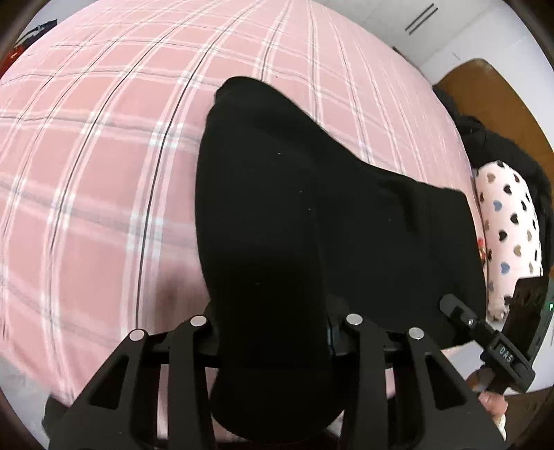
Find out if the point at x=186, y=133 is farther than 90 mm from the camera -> yes
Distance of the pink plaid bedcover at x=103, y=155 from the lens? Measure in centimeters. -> 15 cm
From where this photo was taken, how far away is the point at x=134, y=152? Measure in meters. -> 0.16 m
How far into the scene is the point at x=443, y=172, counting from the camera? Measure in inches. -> 17 in
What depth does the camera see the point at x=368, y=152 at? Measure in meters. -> 0.28 m
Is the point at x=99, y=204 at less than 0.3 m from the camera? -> yes
